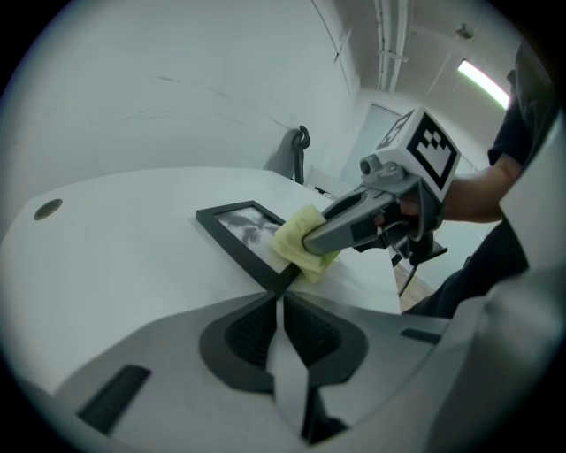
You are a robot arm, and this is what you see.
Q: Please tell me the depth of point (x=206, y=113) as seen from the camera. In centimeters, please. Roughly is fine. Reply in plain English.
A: Along the camera's viewing axis, point (x=206, y=113) is 46 centimeters out.
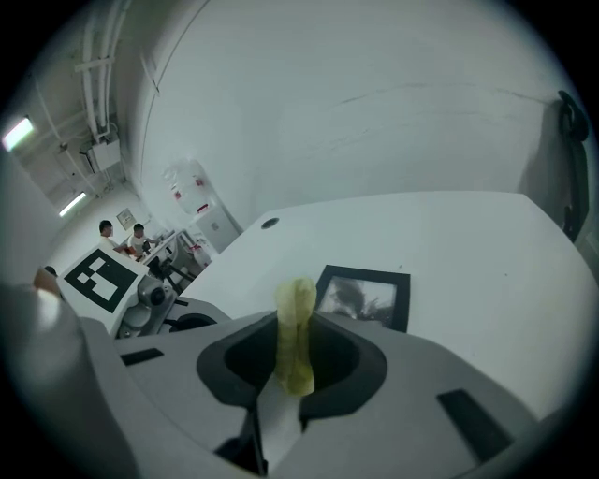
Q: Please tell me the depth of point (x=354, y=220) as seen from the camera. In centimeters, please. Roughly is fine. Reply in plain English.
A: Along the camera's viewing axis, point (x=354, y=220) is 31 centimeters out.
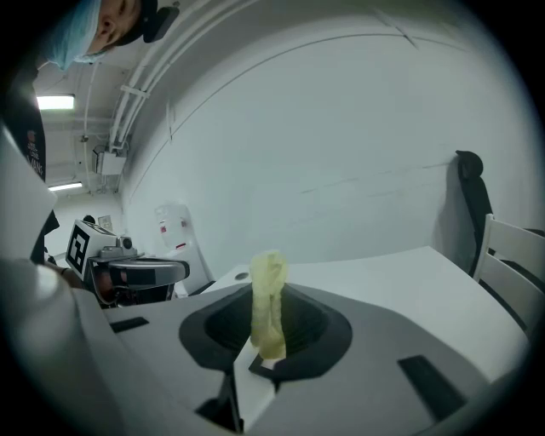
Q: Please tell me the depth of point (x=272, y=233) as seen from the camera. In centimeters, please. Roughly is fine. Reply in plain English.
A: Along the camera's viewing axis, point (x=272, y=233) is 85 centimeters out.
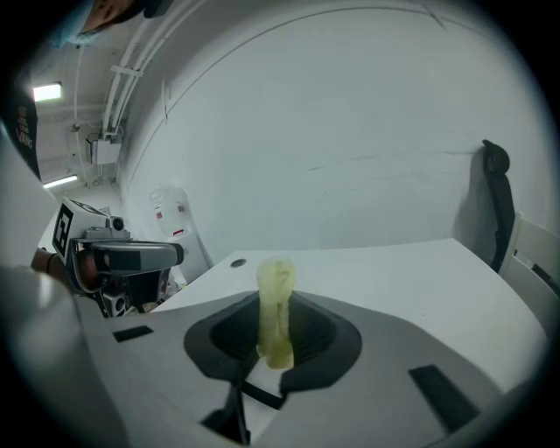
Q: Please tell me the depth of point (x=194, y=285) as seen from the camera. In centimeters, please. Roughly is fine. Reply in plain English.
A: Along the camera's viewing axis, point (x=194, y=285) is 40 centimeters out.
